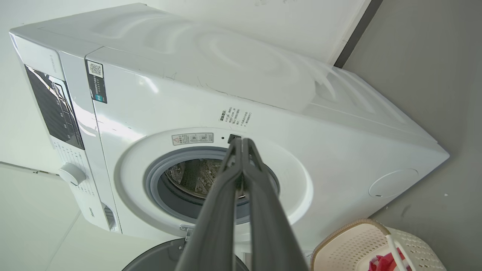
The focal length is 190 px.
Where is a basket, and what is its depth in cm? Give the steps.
Position in the image: (362, 240)
Edge pixels: (319, 245), (427, 245)
Size in the image = 427 - 319 = 108 px
Physical size ~ 24.7 cm
Depth = focal length * physical size / size in the image = 190 * 24.7 / 108 = 43.5 cm
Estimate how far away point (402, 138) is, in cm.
36.3
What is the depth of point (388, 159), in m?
0.377
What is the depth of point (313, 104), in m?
0.360
